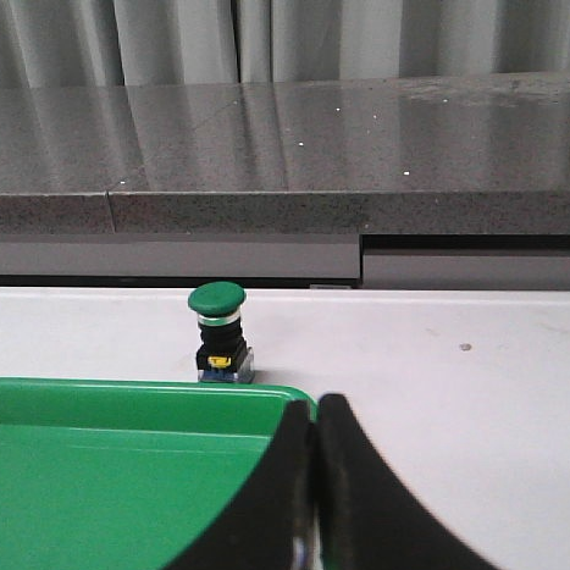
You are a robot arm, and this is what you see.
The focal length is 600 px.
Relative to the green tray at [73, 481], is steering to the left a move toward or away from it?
toward
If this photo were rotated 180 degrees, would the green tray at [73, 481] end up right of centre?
yes
